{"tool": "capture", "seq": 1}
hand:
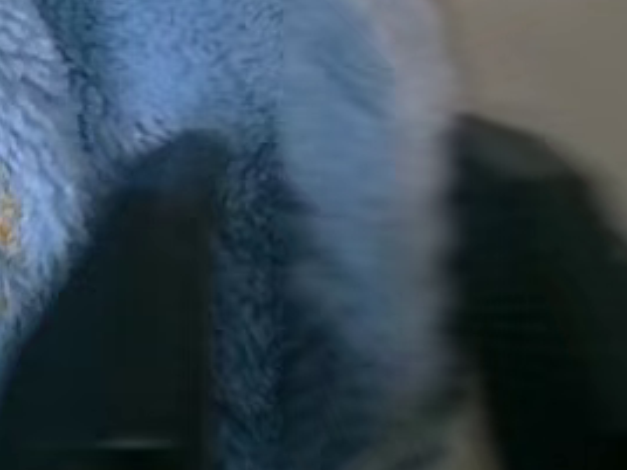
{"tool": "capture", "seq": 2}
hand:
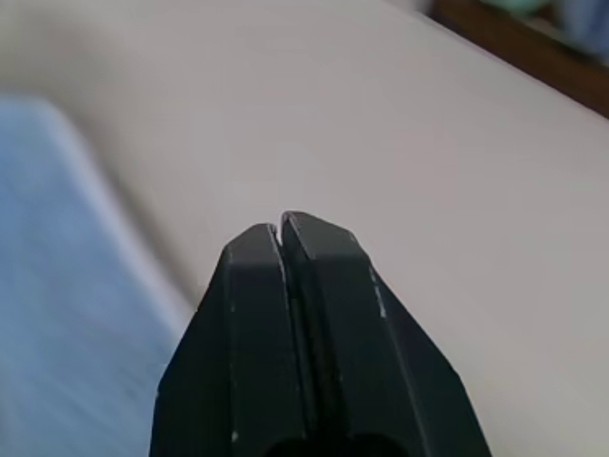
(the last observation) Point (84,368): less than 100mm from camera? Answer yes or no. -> no
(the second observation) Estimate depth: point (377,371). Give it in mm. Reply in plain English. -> 65mm from the camera.
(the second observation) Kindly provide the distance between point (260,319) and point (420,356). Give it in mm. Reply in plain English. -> Roughly 17mm.
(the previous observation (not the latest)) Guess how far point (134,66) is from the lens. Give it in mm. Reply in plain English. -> It's roughly 96mm from the lens.
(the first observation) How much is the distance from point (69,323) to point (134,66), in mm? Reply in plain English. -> Straight line: 38mm.
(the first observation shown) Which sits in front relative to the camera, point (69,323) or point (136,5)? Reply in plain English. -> Point (69,323) is nearer the lens.
